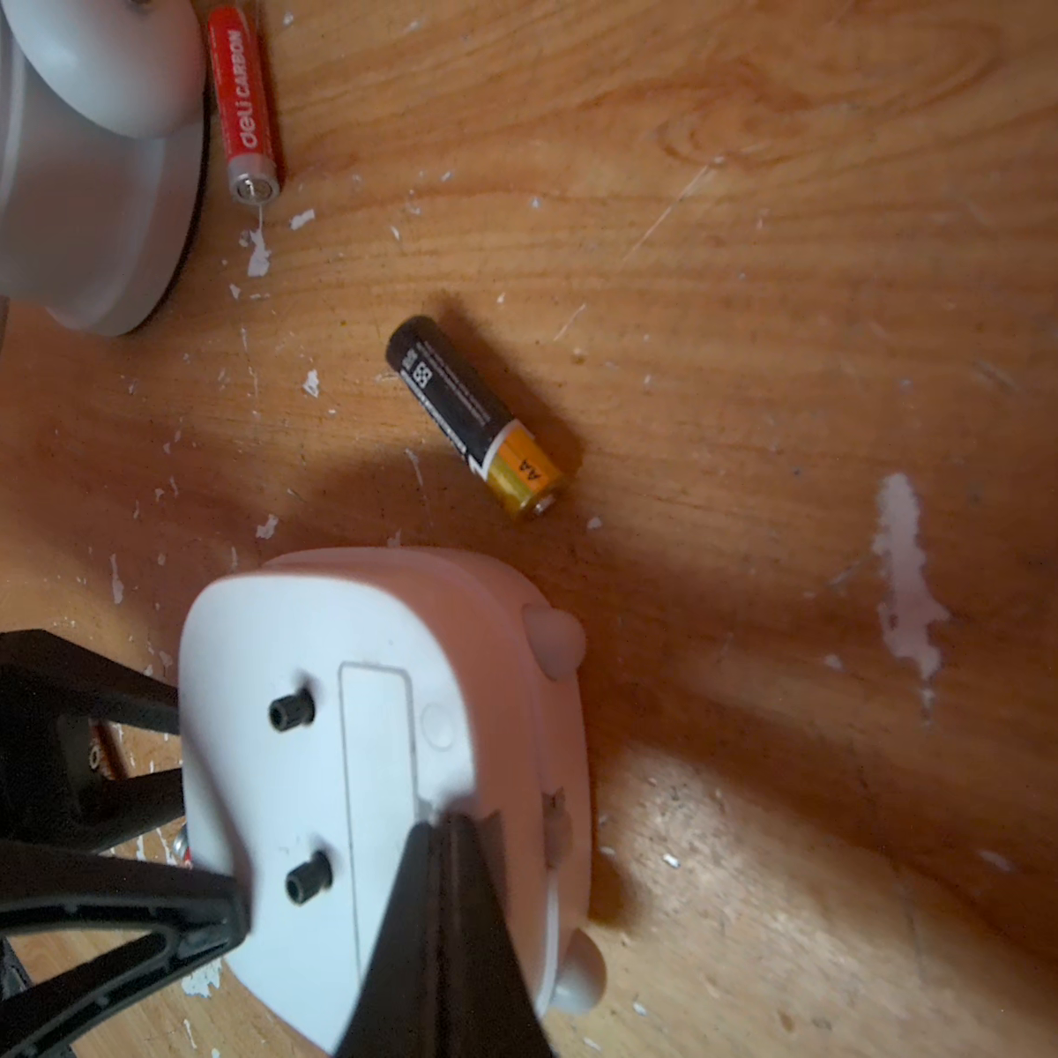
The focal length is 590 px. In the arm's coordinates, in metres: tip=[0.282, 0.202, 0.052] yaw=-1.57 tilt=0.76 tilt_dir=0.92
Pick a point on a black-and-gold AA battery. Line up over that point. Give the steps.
Black-and-gold AA battery: at (500, 450)
Where the gripper would land: (558, 767)
Error right in the picture ≈ -0.006 m
Error up in the picture ≈ 0.062 m
Picture right, in the arm's axes = (cos(yaw), sin(yaw)) = (cos(-1.57), sin(-1.57)) = (0.001, -1.000)
Picture up, in the arm's axes = (-sin(yaw), cos(yaw)) = (1.000, 0.001)
Move = error right · picture right + error up · picture up = -0.006 · (0.001, -1.000) + 0.062 · (1.000, 0.001) = (0.062, 0.006) m
Target = tip + move = (0.282, 0.202) + (0.062, 0.006) = (0.344, 0.208) m
Distance to move = √(0.062² + 0.006²) = 0.062 m
Lined up already (within 0.02 m)? 0.062 ≥ 0.02, so no
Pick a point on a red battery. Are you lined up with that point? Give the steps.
Red battery: at (235, 56)
Where the gripper would land: (558, 767)
Error right in the picture ≈ -0.091 m
Error up in the picture ≈ 0.166 m
Picture right, in the arm's axes = (cos(yaw), sin(yaw)) = (cos(-1.57), sin(-1.57)) = (0.001, -1.000)
Picture up, in the arm's axes = (-sin(yaw), cos(yaw)) = (1.000, 0.001)
Move = error right · picture right + error up · picture up = -0.091 · (0.001, -1.000) + 0.166 · (1.000, 0.001) = (0.166, 0.091) m
Target = tip + move = (0.282, 0.202) + (0.166, 0.091) = (0.448, 0.293) m
Distance to move = √(0.166² + 0.091²) = 0.189 m
Lined up (within 0.02 m)? 0.189 ≥ 0.02, so no
